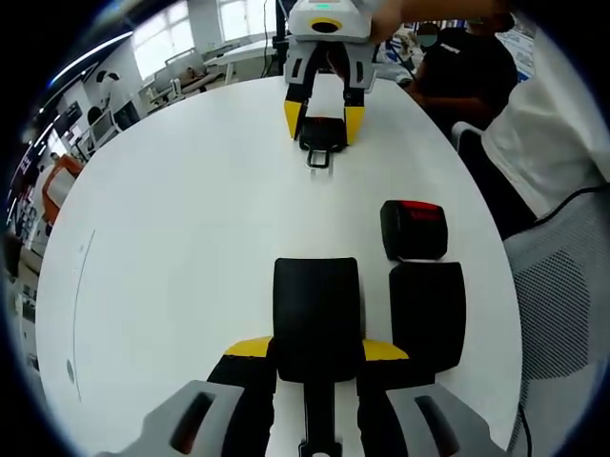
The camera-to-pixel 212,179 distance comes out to 8 inches.
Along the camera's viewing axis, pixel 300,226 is 7 inches out.
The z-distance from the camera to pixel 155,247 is 6 inches.
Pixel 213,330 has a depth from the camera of 5 inches.
